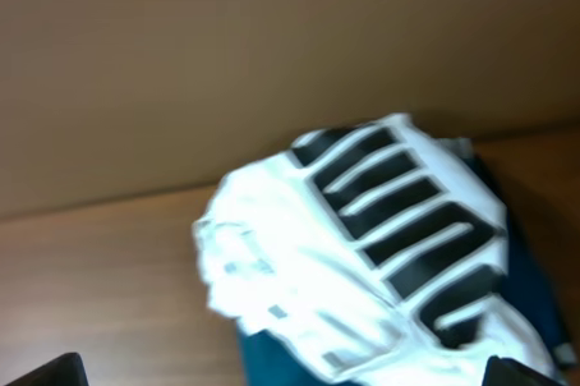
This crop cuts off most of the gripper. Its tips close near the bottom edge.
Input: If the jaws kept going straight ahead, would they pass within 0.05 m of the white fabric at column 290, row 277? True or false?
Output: False.
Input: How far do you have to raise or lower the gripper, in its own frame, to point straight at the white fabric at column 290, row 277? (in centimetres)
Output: Down by 10 cm.
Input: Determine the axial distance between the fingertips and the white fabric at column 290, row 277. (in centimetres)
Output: About 21 cm.
